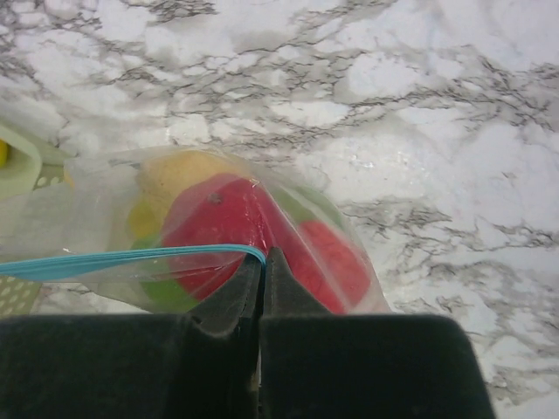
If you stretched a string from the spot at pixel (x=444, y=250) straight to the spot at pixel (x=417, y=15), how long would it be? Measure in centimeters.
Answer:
approximately 22.6 centimeters
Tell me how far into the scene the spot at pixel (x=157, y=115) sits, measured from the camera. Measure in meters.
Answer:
approximately 0.352 meters
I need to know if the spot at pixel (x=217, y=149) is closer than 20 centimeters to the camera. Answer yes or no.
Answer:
no
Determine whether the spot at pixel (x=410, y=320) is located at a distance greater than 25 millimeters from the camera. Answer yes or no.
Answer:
yes
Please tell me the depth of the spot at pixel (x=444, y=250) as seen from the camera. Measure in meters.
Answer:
approximately 0.335 meters
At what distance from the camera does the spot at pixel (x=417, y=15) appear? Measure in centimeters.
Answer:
approximately 32.1 centimeters
